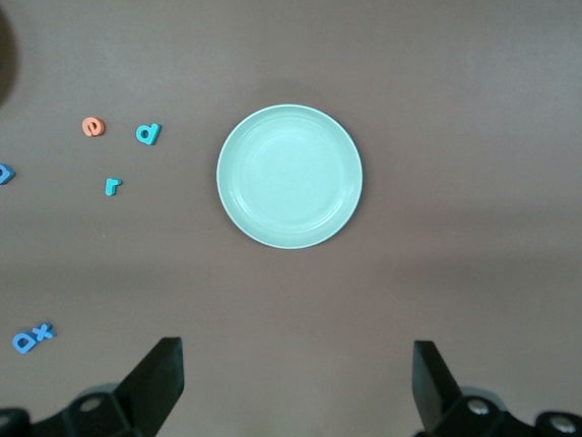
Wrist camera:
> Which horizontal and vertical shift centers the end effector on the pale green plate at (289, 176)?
Move 3.9 cm left and 5.5 cm up to align with the pale green plate at (289, 176).
